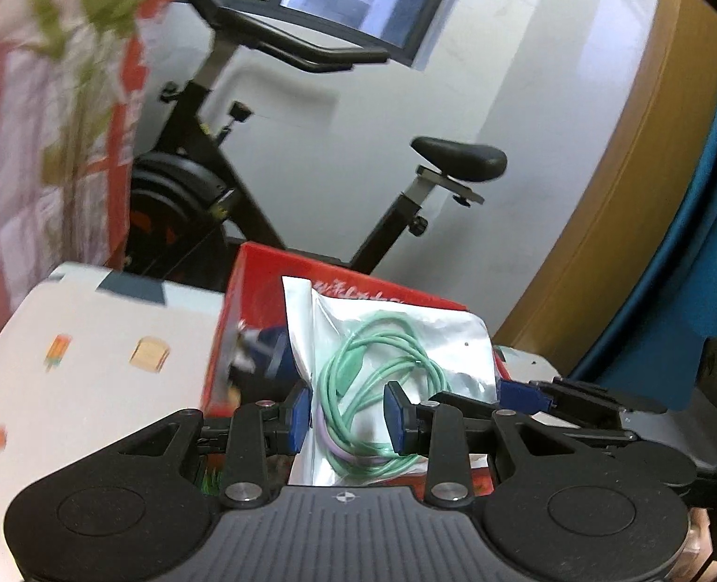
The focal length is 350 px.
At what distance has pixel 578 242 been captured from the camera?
61.3cm

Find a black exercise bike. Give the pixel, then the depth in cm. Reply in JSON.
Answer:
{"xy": [241, 188], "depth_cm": 75.6}

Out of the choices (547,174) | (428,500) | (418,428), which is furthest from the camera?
(547,174)

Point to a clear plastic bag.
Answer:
[391,347]

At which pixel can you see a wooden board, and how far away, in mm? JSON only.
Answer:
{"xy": [634, 202], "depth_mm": 557}

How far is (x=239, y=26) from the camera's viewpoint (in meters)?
0.408

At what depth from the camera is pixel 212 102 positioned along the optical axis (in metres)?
0.855

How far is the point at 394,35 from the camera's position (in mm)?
959

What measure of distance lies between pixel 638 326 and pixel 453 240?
62.6 centimetres

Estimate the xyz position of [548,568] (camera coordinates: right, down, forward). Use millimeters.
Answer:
(30, 42, 34)

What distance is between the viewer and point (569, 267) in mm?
633

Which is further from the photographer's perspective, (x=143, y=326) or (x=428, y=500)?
(x=143, y=326)

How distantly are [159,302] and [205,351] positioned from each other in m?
0.105

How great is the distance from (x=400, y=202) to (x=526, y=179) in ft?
1.124

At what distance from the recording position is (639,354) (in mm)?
520

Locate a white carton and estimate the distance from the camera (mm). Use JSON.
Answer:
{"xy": [96, 365], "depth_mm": 288}

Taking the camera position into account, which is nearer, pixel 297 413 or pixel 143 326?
pixel 297 413

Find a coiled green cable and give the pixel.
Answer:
(372, 365)

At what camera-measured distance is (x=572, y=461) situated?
61mm

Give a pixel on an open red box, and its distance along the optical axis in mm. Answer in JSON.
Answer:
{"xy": [325, 272], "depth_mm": 398}

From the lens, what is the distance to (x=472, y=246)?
0.975 metres

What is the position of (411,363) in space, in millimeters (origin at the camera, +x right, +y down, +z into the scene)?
(29, 39, 184)

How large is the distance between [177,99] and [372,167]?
629mm
